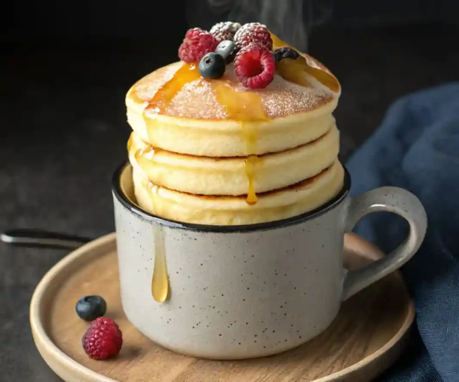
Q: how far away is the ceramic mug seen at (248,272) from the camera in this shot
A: 42.7 centimeters
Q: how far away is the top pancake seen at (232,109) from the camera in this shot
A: 41.3 centimeters
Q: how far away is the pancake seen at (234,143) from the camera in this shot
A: 41.1 centimeters
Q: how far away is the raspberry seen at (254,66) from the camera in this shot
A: 42.1 centimeters
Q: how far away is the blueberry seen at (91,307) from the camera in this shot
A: 47.6 centimeters
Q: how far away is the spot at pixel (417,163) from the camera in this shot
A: 62.5 centimeters
